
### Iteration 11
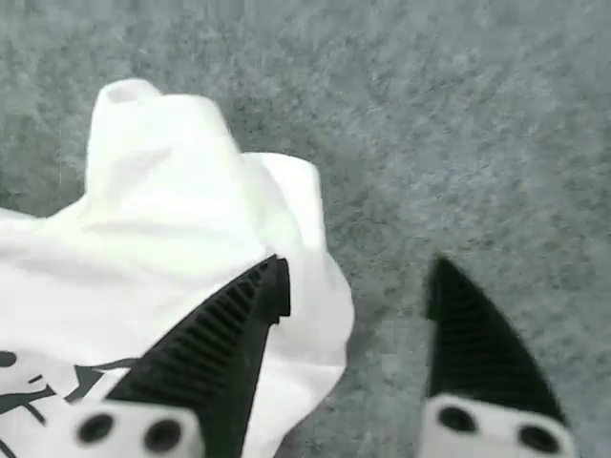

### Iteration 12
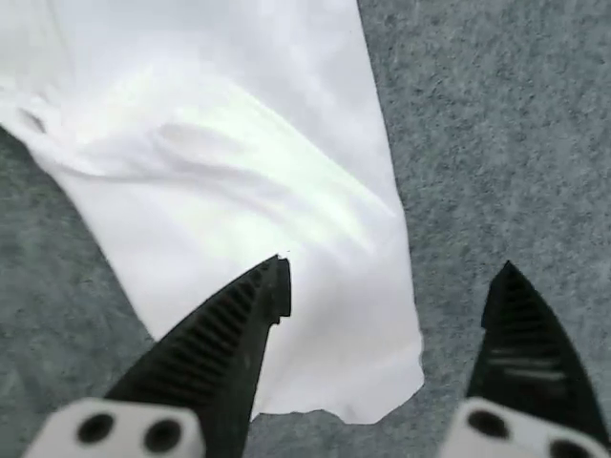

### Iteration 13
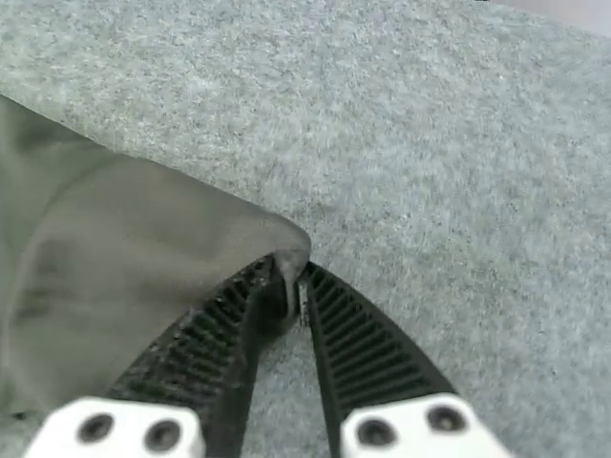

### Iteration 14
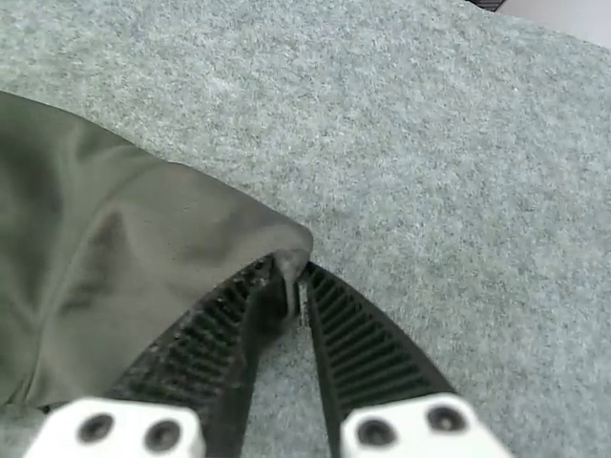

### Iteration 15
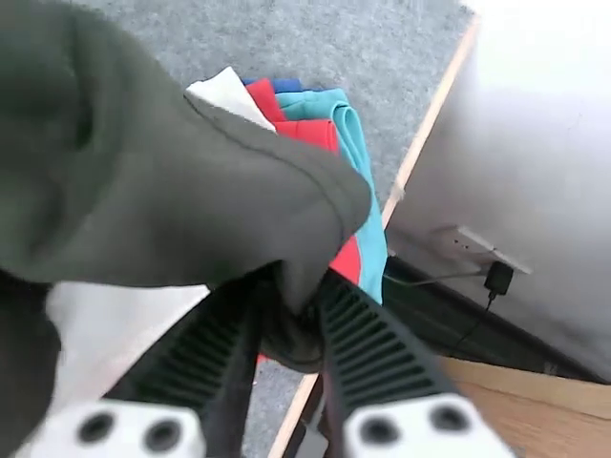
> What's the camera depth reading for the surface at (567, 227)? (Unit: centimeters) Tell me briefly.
I'd say 71.2 centimeters.
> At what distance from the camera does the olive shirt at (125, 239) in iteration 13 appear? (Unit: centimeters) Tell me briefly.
The camera is 17.1 centimeters from the olive shirt at (125, 239) in iteration 13.
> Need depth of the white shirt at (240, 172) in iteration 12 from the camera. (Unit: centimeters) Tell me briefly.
Depth: 17.5 centimeters.
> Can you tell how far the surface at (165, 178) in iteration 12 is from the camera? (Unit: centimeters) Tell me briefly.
It's roughly 17.1 centimeters from the lens.
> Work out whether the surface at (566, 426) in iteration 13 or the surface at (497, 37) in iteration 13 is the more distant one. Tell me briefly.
My answer is the surface at (497, 37) in iteration 13.
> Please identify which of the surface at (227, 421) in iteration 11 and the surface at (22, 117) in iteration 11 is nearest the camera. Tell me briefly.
Pretty sure it's the surface at (227, 421) in iteration 11.
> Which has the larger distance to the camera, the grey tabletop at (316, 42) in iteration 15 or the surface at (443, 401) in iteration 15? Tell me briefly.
The more distant is the grey tabletop at (316, 42) in iteration 15.
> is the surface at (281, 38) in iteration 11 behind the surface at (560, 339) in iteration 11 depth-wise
No
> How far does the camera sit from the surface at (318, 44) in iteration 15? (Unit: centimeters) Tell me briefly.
The camera is 37.8 centimeters from the surface at (318, 44) in iteration 15.
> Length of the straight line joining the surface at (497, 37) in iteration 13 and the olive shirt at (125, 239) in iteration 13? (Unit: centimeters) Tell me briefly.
Roughly 24.9 centimeters in a straight line.
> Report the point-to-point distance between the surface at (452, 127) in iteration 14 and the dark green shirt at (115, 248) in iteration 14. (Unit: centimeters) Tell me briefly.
Around 18.6 centimeters, point to point.
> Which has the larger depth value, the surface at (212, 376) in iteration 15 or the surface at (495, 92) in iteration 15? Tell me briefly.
The surface at (495, 92) in iteration 15 is further.
